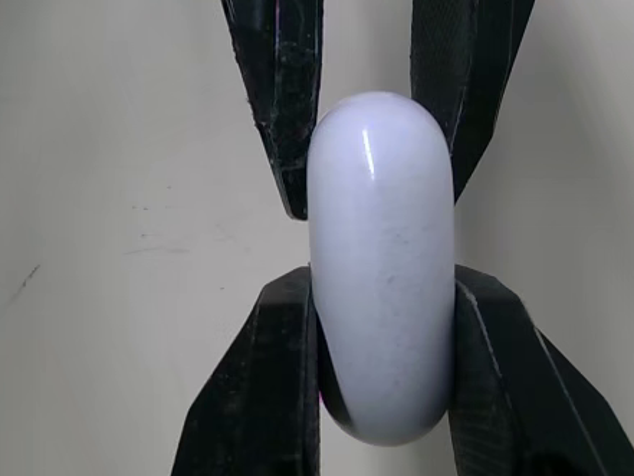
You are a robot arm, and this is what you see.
What's the z-distance of pixel (472, 153) from the camera, in cm?
approximately 9.3cm
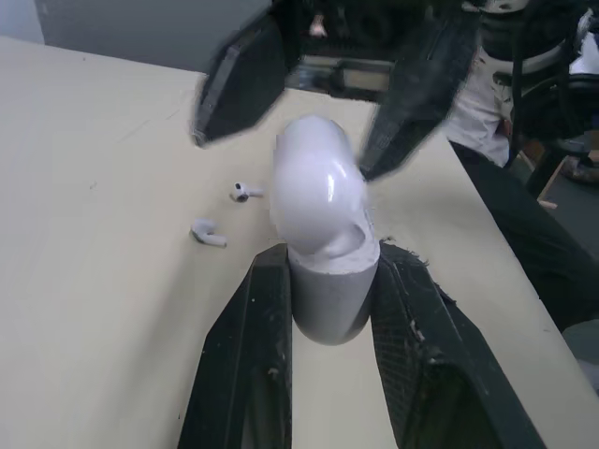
What's the z-distance of pixel (388, 55) from the camera, in cm?
approximately 13.7cm
